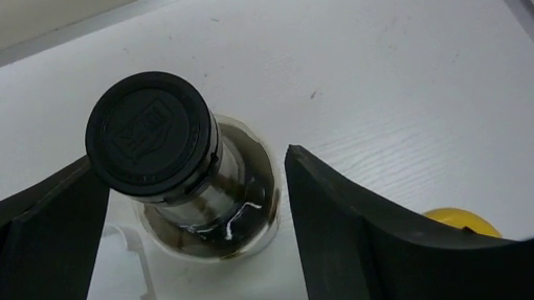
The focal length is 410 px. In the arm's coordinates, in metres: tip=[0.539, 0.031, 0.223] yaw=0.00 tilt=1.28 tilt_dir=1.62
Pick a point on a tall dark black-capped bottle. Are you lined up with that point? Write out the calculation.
Tall dark black-capped bottle: pixel (152, 134)
Spot straight below the gripper: (197, 157)
Gap right in the image ≈ 0.000 m
Gap up in the image ≈ -0.010 m (as if seen from straight overhead; perspective puts the point's pixel above the landing spot)
Image right, in the arm's axes = (cos(yaw), sin(yaw)) = (cos(0.00), sin(0.00)) = (1.000, 0.000)
Image up, in the arm's axes = (-sin(yaw), cos(yaw)) = (0.000, 1.000)
Move = gap right × image right + gap up × image up = 0.000 × (1.000, 0.000) + (-0.010) × (0.000, 1.000) = (0.000, -0.010) m
Goal = tip + move = (0.539, 0.031) + (0.000, -0.010) = (0.539, 0.021) m
Distance to move = √(0.000² + (-0.010)²) = 0.010 m
Lined up (within 0.02 m)? 0.010 < 0.02, so yes
